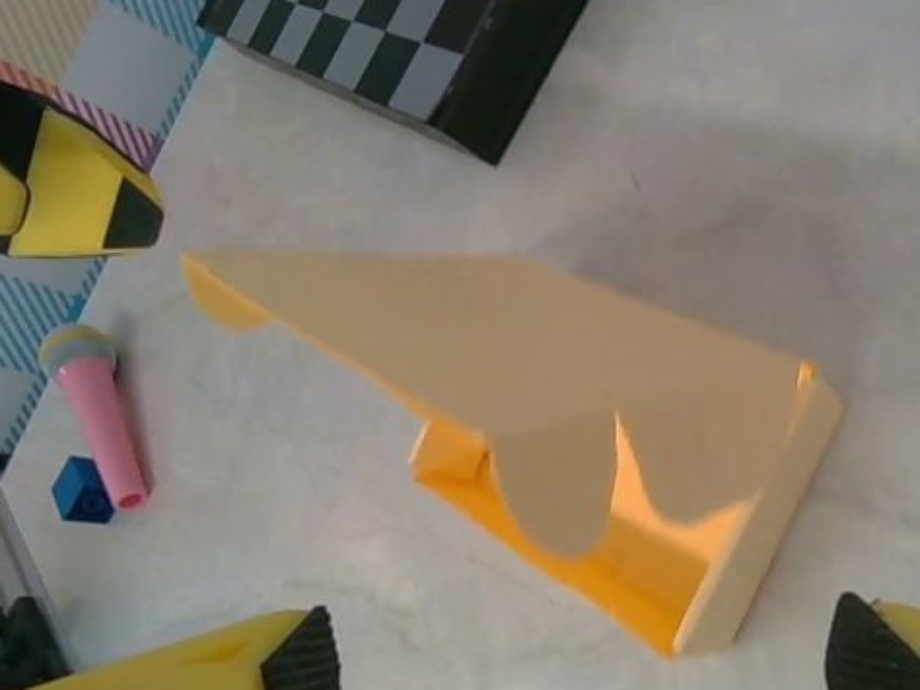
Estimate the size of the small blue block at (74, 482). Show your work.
Real span ≈ 5.0 cm
Edges: (65, 460), (91, 523)
Span in the image = √((91 − 65)² + (523 − 460)²) = 68 px
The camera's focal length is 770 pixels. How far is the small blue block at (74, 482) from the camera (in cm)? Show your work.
Distance from the camera = focal length × real span ÷ span in the image = 770 × 5.0 ÷ 68 = 56.6 cm
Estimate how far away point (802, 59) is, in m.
0.328
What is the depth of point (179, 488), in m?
0.519
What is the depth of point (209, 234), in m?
0.589
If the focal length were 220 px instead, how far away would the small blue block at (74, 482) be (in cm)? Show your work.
Distance from the camera = focal length × real span ÷ span in the image = 220 × 5.0 ÷ 68 = 16.2 cm
